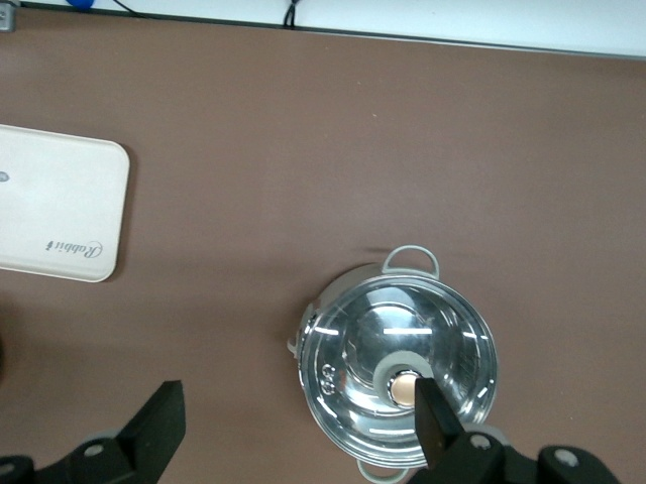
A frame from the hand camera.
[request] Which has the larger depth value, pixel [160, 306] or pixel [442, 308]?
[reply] pixel [160, 306]
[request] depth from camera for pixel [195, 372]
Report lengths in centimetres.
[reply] roughly 61.1 cm
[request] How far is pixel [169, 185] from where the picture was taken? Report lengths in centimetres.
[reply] roughly 60.2 cm
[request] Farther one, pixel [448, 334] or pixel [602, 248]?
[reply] pixel [602, 248]
